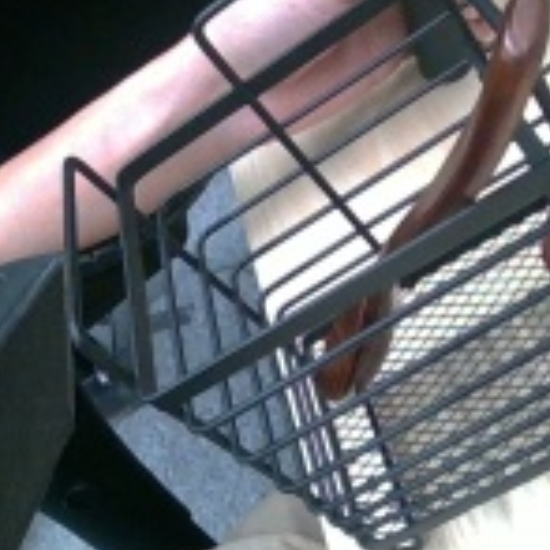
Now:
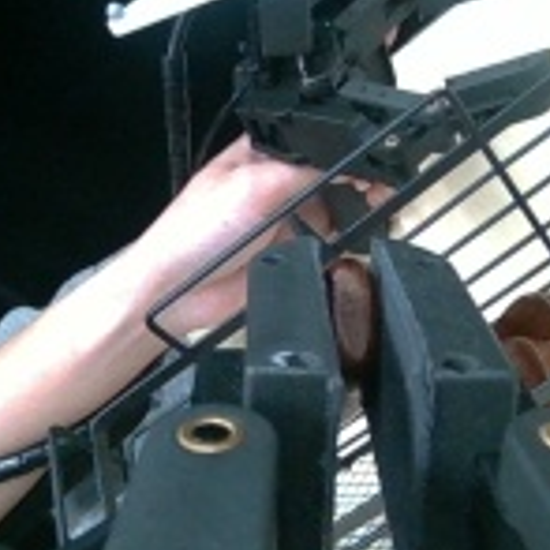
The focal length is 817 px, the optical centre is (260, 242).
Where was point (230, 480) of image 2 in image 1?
on the gripper
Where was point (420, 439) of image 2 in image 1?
on the gripper
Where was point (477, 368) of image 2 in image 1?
on the gripper
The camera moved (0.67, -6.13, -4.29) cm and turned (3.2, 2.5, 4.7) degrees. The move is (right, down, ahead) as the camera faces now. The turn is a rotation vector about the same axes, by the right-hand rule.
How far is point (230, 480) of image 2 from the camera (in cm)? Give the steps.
Match in image 1: it moves with the camera, so can't triangulate
Depth ≈ 6.5 cm
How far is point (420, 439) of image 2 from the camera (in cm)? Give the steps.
Match in image 1: it moves with the camera, so can't triangulate
Depth ≈ 7.6 cm
